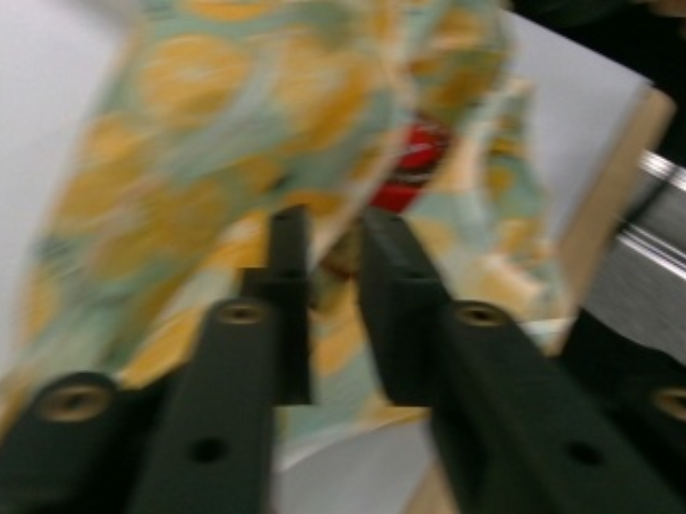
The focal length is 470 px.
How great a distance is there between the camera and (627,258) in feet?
3.910

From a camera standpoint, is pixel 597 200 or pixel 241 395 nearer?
pixel 241 395

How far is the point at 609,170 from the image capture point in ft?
1.244

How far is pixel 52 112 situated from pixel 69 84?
0.031 metres

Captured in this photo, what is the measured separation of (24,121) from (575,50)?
496 millimetres

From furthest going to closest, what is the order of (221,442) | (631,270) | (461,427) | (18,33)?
(631,270) → (18,33) → (461,427) → (221,442)

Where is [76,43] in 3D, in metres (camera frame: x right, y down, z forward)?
(-0.200, -0.160, 0.330)

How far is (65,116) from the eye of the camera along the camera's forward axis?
0.284m

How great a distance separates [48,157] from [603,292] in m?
1.157

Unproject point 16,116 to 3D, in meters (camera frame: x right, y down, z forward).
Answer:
(-0.206, -0.089, 0.275)

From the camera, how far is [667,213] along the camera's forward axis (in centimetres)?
132.6

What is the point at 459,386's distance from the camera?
2.64 inches

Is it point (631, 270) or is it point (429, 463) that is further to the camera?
point (631, 270)

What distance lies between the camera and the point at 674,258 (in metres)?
1.232

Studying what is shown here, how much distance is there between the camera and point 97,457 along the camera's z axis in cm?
4.8

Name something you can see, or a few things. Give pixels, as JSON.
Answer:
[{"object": "cloth", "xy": [202, 129]}]

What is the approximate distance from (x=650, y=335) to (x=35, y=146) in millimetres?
1199

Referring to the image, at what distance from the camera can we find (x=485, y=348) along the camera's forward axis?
0.066 m
